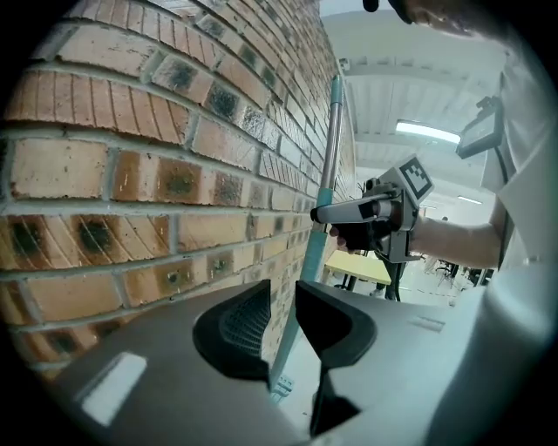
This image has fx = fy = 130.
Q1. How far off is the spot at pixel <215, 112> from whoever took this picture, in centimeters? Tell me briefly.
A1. The depth of the spot at pixel <215, 112> is 13.7 cm.

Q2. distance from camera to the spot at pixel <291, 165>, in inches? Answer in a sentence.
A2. The camera sees the spot at pixel <291, 165> at a depth of 13.1 in.

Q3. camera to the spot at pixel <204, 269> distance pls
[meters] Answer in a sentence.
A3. The camera is separated from the spot at pixel <204, 269> by 0.172 m.

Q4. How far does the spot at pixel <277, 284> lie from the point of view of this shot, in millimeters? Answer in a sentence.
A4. Looking through the camera, the spot at pixel <277, 284> is about 391 mm away.

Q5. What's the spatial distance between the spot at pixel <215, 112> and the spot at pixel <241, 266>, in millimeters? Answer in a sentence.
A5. The 3D distance between the spot at pixel <215, 112> and the spot at pixel <241, 266> comes to 255 mm.

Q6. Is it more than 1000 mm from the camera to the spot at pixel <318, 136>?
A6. nope

